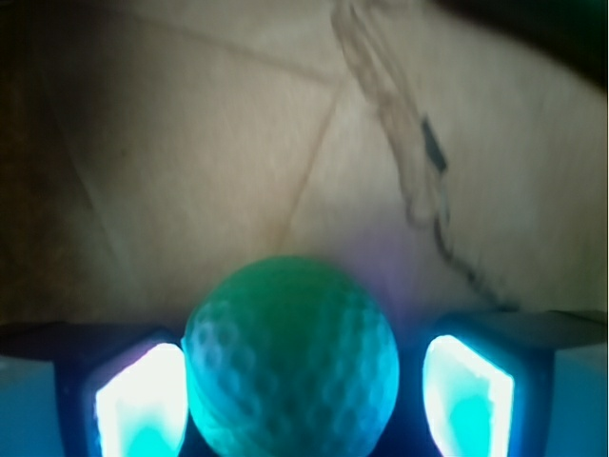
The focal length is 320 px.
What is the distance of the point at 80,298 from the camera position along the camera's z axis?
0.339ft

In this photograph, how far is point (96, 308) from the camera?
10.3 centimetres

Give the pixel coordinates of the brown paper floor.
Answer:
(237, 142)

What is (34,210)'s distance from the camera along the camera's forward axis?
0.101 metres

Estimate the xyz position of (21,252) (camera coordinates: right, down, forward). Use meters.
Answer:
(-0.095, 0.007, 0.104)

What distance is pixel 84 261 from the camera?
0.330ft

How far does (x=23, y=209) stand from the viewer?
0.101 meters

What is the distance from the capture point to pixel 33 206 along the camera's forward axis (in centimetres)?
10.0

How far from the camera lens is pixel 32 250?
0.339ft

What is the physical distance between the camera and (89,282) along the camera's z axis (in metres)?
0.102

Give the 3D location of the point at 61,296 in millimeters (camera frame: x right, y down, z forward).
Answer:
(-79, 22, 104)

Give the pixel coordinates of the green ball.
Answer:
(291,358)
